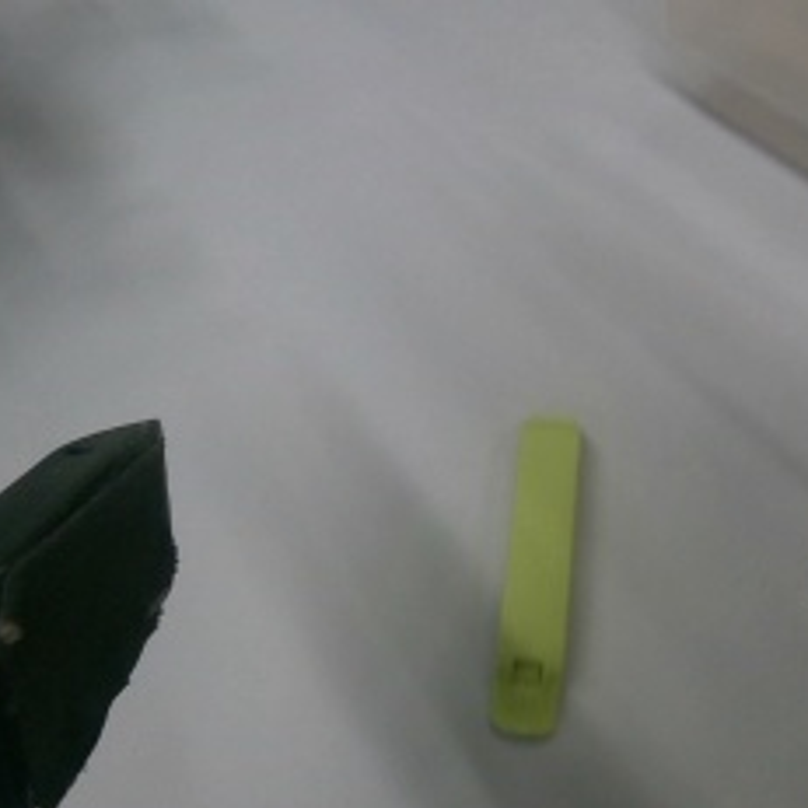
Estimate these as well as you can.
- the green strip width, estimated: 1.4 centimetres.
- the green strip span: 6.6 centimetres.
